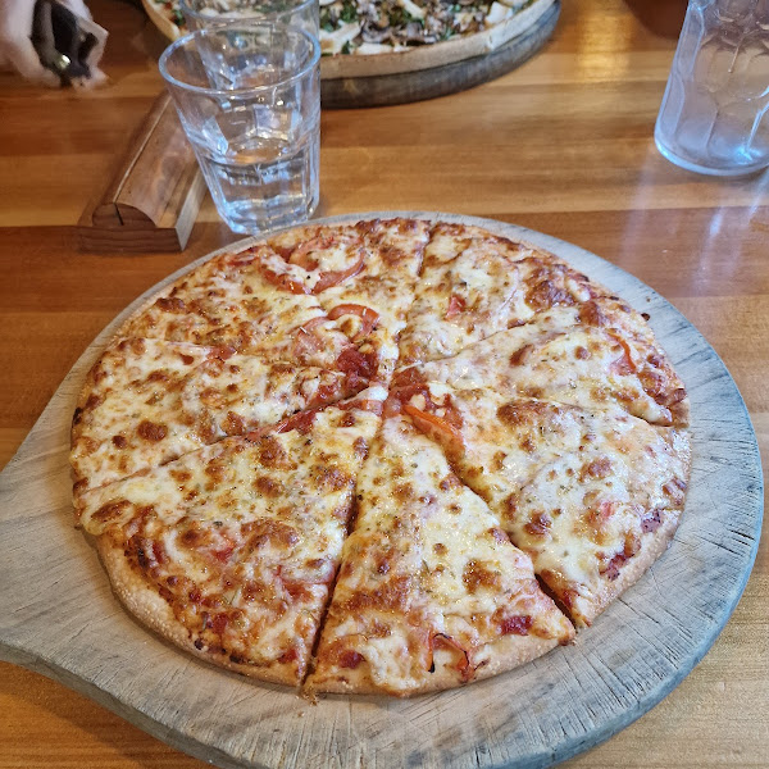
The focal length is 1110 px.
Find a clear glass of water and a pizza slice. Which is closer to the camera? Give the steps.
Clear glass of water: pixel (253, 119), depth ≈ 58.7 cm
Pizza slice: pixel (240, 537), depth ≈ 41.5 cm
Comparison: 41.5 < 58.7
Closer: pizza slice
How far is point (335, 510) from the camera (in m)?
0.425
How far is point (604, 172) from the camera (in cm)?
63.8
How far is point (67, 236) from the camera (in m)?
0.619
